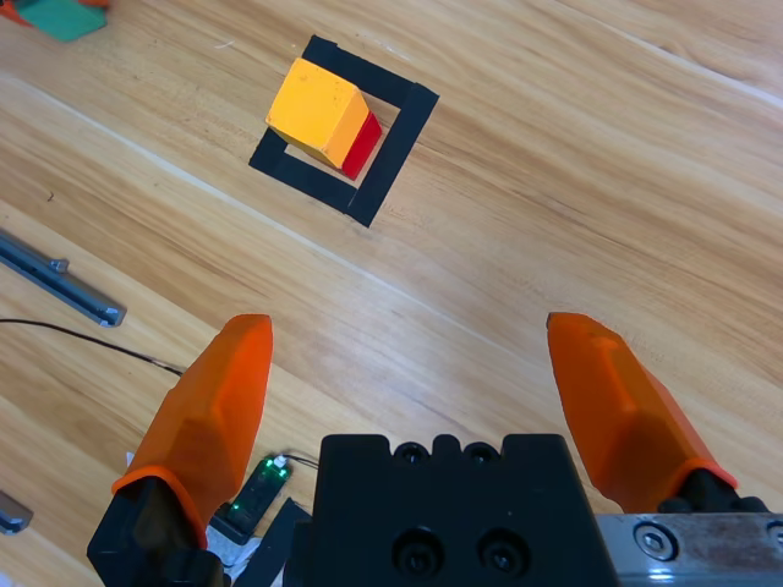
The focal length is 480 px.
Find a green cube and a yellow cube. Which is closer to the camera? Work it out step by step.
Green cube: pixel (86, 21), depth: about 35.6 cm
Yellow cube: pixel (319, 110), depth: about 25.9 cm
Depths: 25.9 < 35.6
Closer to the camera: yellow cube
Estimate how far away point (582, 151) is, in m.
0.314
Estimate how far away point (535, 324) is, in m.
0.322
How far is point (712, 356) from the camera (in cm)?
30.6
